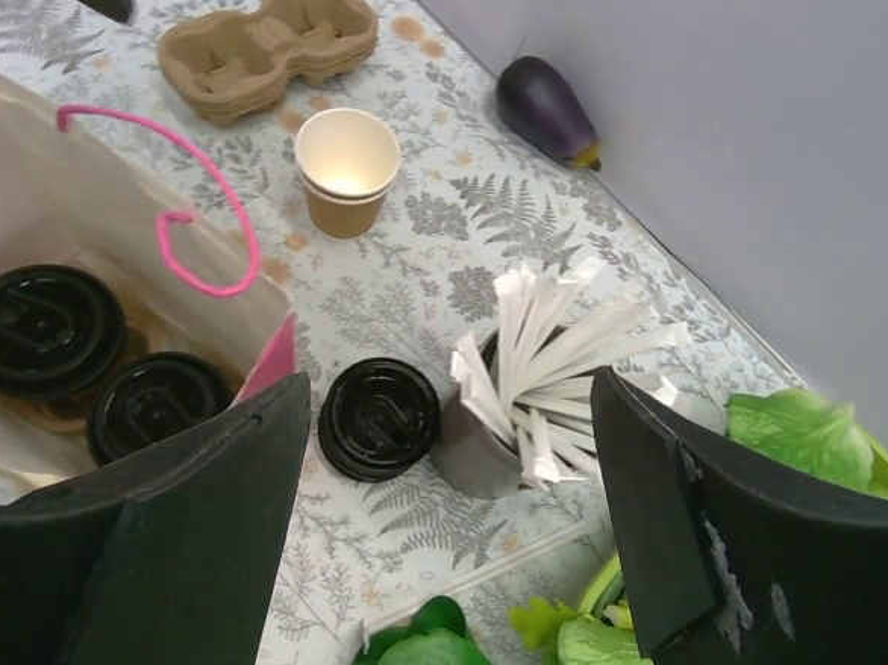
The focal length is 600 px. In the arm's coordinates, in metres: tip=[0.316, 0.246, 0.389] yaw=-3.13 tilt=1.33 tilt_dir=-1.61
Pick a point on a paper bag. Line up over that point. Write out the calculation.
Paper bag: at (56, 197)
Going straight down, the gripper lands at: (352, 532)
Offset right in the image ≈ -0.204 m
Offset up in the image ≈ 0.170 m
Image right, in the arm's axes = (cos(yaw), sin(yaw)) = (cos(-3.13), sin(-3.13)) = (-1.000, -0.012)
Image up, in the arm's axes = (-sin(yaw), cos(yaw)) = (0.012, -1.000)
Move = offset right × image right + offset up × image up = -0.204 × (-1.000, -0.012) + 0.170 × (0.012, -1.000) = (0.206, -0.168) m
Target = tip + move = (0.316, 0.246) + (0.206, -0.168) = (0.522, 0.078) m
Distance to move = √(0.206² + (-0.168)²) = 0.266 m
Lined up before moving (within 0.02 m)? 0.266 ≥ 0.02, so no
